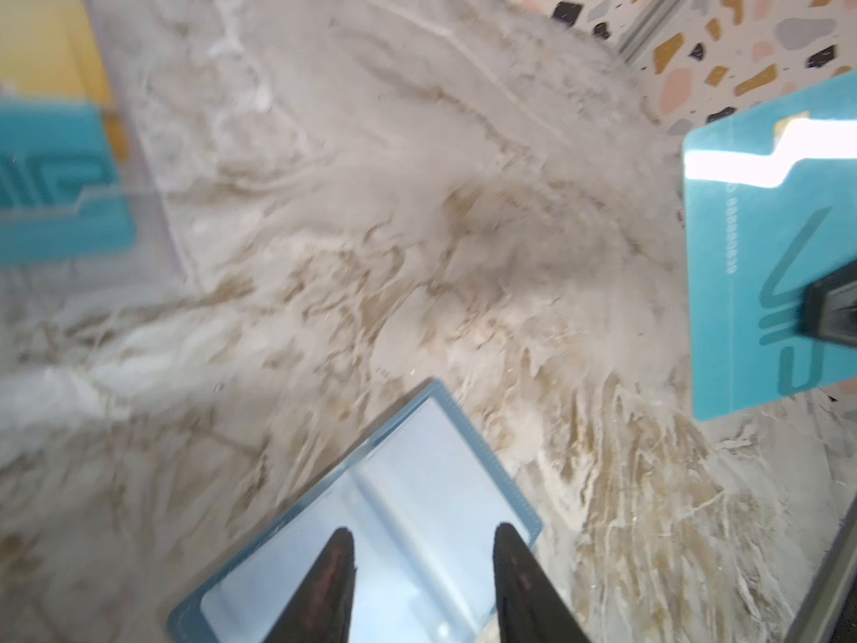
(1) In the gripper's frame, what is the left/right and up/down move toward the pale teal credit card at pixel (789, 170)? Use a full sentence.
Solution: To center the pale teal credit card at pixel (789, 170) on the tool axis, the gripper moves 9.8 cm to the right and 8.1 cm up.
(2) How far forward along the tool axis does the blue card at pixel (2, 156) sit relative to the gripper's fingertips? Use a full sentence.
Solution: In the gripper's forward direction, the gap from the tips to the blue card at pixel (2, 156) measures 8.0 cm.
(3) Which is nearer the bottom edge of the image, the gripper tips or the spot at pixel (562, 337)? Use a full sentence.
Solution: The gripper tips are nearer the bottom of the image than the spot at pixel (562, 337).
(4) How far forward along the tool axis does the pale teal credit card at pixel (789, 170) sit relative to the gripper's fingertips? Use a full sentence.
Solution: In the gripper's forward direction, the gap from the tips to the pale teal credit card at pixel (789, 170) measures 4.4 cm.
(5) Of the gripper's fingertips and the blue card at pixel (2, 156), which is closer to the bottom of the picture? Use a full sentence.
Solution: The gripper's fingertips are closer to the bottom edge than the blue card at pixel (2, 156).
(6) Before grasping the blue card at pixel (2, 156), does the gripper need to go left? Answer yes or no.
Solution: yes
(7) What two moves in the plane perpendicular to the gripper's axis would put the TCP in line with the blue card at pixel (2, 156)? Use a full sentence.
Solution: To line the gripper up with the blue card at pixel (2, 156) in its own frame, it should move 14.8 cm to the left and 8.3 cm up.
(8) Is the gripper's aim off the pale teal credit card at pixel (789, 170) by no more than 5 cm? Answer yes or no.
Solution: no
